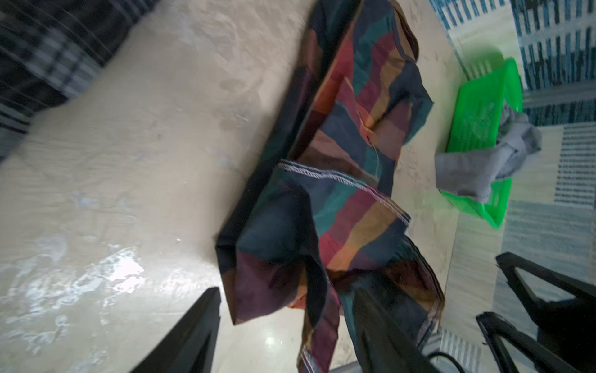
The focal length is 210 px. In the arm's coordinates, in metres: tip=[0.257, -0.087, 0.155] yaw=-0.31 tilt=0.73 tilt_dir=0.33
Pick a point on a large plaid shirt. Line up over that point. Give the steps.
Large plaid shirt: pixel (338, 210)
Where the gripper would land: (200, 227)
Gap right in the picture ~ 0.141 m
Gap up in the picture ~ 0.008 m
Picture right, in the arm's axes = (cos(yaw), sin(yaw)) = (cos(-0.31), sin(-0.31)) = (0.952, -0.305)
Picture up, in the arm's axes = (-sin(yaw), cos(yaw)) = (0.305, 0.952)
Move = gap right * picture right + gap up * picture up = 0.141 * (0.952, -0.305) + 0.008 * (0.305, 0.952) = (0.137, -0.035) m
Goal = tip + move = (0.257, -0.087) + (0.137, -0.035) = (0.394, -0.122) m
Length of the move = sqrt(0.137**2 + (-0.035)**2) = 0.141 m
Already lined up (within 0.02 m)? 0.141 >= 0.02, so no
